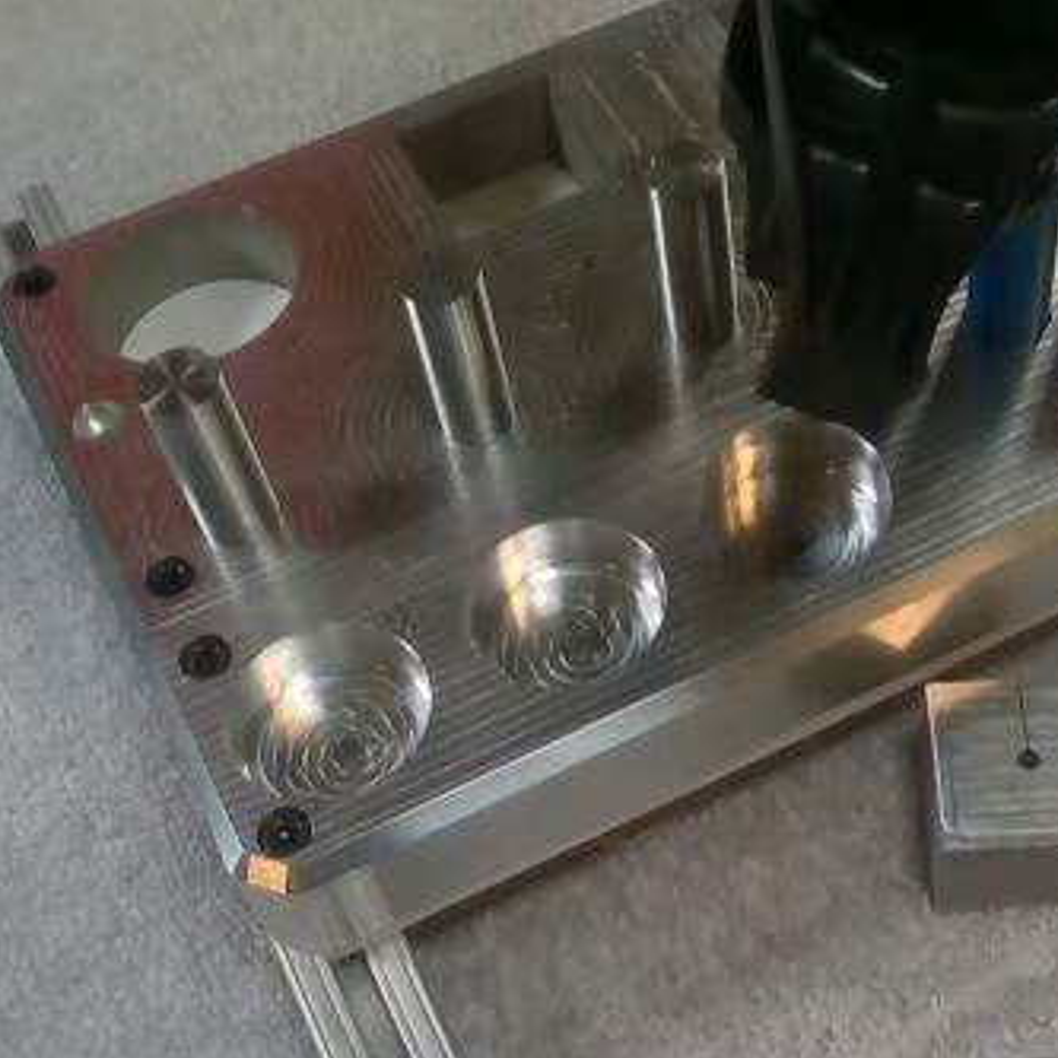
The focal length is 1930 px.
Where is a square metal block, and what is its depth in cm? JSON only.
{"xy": [1024, 802], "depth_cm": 39.2}
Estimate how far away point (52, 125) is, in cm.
56.5
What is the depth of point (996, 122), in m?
0.277
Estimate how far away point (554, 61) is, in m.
0.475
